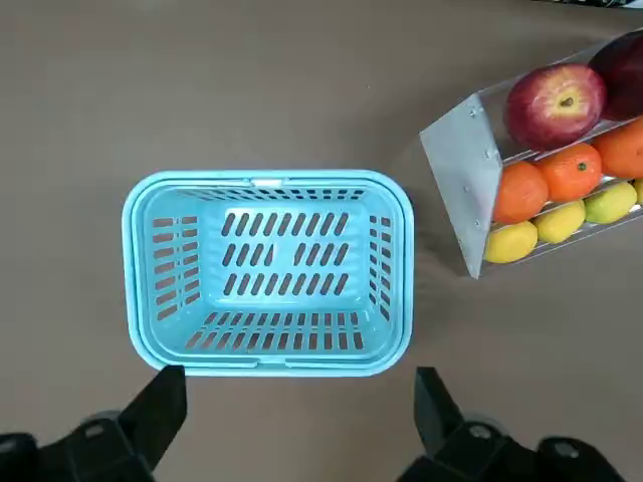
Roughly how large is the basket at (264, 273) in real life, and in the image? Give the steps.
Actual size ~ 31.8 cm
Opposite edges: (126, 273), (412, 273)
Apparent size = 412 - 126 = 286 px
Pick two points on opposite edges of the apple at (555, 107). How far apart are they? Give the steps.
Actual size ~ 7.0 cm
Opposite edges: (545, 68), (565, 145)
Apparent size = sqrt((565 - 545)**2 + (145 - 68)**2) = 80 px
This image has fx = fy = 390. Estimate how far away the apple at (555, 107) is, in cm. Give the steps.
Distance from the camera = focal length * actual size / apparent size = 390 * 7.0 / 80 = 34.1 cm
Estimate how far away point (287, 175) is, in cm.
42.0
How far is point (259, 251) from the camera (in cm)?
61.0
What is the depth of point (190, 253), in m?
0.560
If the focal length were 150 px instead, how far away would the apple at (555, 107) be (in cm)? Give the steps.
Distance from the camera = focal length * actual size / apparent size = 150 * 7.0 / 80 = 13.1 cm
